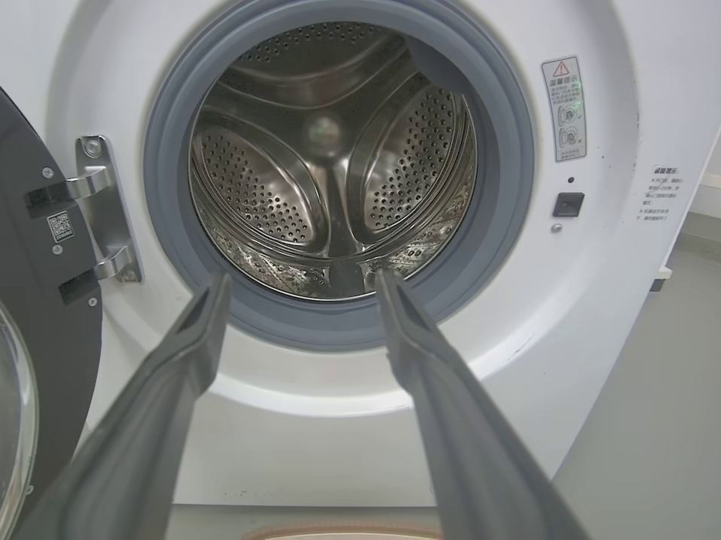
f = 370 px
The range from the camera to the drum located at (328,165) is 69.1 cm.
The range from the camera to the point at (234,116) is 64.1 cm.
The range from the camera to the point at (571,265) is 38.3 cm.
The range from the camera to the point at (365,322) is 41.7 cm.
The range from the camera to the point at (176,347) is 7.9 cm.
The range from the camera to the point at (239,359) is 41.5 cm.
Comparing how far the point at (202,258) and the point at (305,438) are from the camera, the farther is the point at (305,438).
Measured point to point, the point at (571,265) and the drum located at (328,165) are 44.8 cm apart.
